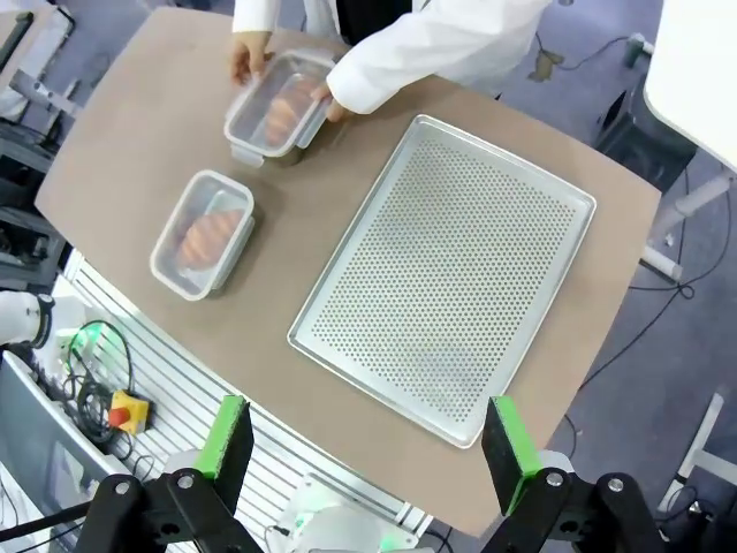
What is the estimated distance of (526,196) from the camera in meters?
0.579

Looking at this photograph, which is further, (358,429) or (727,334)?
(727,334)

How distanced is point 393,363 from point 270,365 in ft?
0.620

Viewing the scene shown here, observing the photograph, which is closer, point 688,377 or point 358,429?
point 358,429

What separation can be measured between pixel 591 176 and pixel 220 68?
693 mm

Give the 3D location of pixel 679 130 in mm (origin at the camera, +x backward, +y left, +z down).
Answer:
(-554, -535, -269)

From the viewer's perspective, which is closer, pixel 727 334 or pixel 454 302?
pixel 454 302

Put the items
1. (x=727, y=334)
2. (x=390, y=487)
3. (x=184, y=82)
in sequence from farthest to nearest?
(x=727, y=334), (x=184, y=82), (x=390, y=487)

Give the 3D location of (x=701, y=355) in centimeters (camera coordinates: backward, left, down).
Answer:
(-123.9, -126.5, 27.0)

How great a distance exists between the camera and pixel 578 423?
130.5 centimetres

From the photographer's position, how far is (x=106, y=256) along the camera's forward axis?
70.6 centimetres

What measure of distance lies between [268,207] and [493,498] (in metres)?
0.562

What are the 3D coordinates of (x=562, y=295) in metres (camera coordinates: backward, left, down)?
(-0.551, -0.268, 0.015)

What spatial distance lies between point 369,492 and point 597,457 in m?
1.035

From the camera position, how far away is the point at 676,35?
0.559 m

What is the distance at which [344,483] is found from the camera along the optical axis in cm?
70.1

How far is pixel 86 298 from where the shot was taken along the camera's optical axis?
86.6 centimetres

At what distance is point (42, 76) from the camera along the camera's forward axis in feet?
6.545

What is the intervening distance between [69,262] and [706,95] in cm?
150.3

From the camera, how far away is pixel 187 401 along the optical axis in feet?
2.563

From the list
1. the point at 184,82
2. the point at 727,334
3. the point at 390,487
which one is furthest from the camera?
the point at 727,334

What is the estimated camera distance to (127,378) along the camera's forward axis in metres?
0.820

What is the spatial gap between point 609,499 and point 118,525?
0.112m
